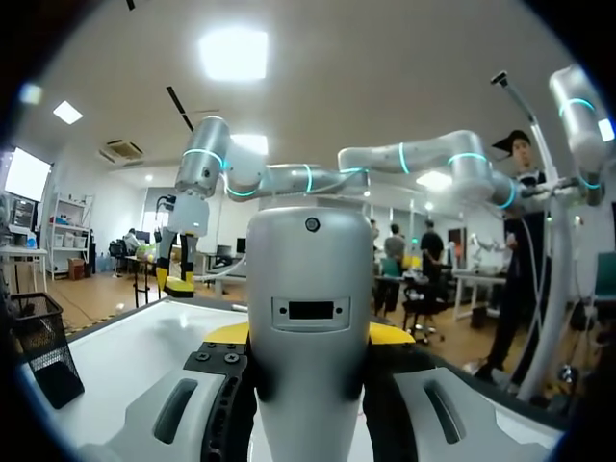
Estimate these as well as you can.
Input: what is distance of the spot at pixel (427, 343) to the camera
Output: roughly 1.854 m
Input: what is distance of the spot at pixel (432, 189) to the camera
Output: roughly 4.116 m
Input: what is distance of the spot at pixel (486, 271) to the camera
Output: roughly 2.558 m
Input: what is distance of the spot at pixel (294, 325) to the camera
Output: roughly 0.068 m
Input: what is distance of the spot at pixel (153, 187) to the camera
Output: roughly 4.242 m
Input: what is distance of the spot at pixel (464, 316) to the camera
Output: roughly 2.524 m
